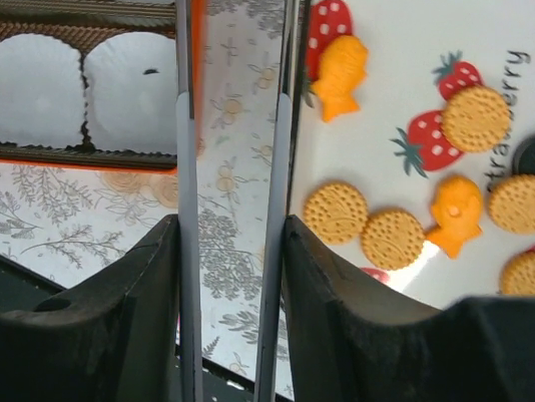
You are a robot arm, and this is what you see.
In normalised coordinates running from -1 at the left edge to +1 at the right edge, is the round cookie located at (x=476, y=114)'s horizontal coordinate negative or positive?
Positive
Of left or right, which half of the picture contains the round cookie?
Right
